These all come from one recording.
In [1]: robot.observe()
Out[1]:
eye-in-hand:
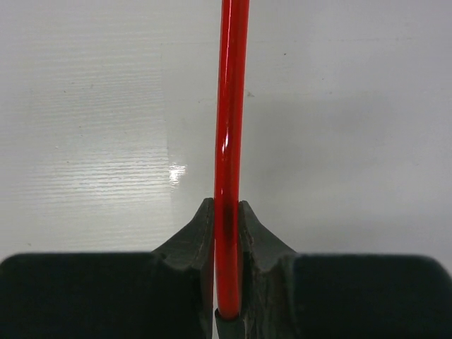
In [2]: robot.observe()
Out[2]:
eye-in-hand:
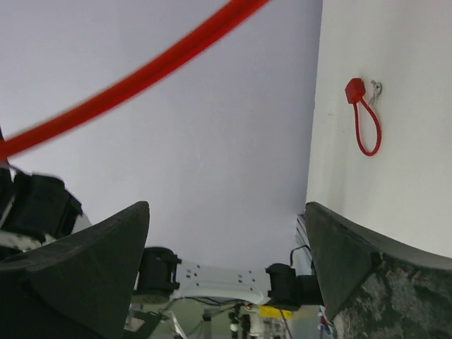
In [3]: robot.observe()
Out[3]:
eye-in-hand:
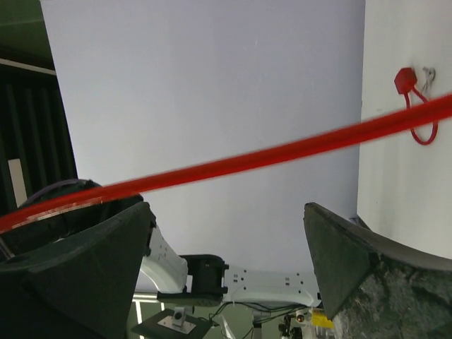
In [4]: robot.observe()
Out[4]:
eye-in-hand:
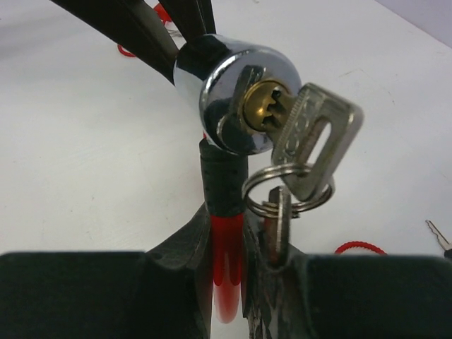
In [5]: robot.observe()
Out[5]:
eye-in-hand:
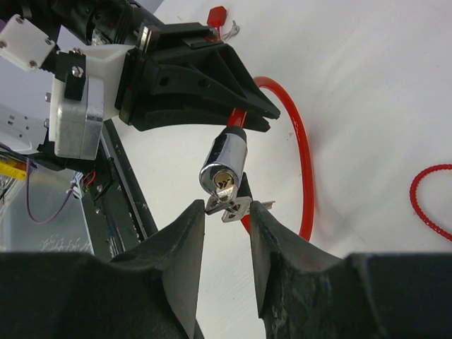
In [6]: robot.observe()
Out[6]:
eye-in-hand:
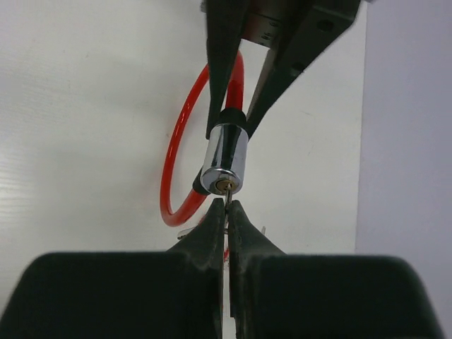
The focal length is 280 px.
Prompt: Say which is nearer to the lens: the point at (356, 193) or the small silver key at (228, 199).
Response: The small silver key at (228, 199).

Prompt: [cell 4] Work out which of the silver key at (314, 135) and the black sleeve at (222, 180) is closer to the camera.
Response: The silver key.

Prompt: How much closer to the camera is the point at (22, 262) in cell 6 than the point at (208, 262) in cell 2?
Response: 66.1 cm.

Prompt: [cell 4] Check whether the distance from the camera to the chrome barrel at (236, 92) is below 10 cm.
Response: Yep.

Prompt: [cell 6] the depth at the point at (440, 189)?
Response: 49.4 cm.

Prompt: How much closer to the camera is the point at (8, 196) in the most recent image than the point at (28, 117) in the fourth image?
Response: 7.9 cm.

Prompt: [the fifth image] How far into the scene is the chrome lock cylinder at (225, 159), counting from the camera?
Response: 16.2 cm.

